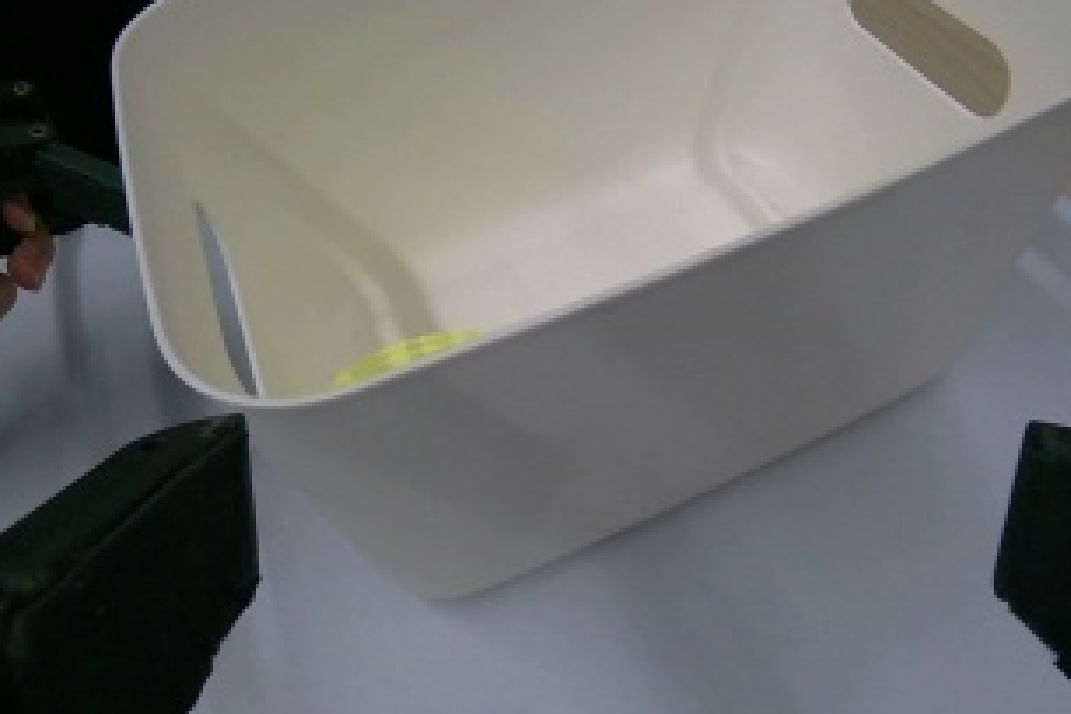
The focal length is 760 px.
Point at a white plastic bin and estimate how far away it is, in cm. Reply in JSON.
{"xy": [593, 169], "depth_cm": 36.2}
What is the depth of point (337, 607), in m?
0.278
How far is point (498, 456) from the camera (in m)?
0.191
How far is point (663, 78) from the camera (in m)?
0.343
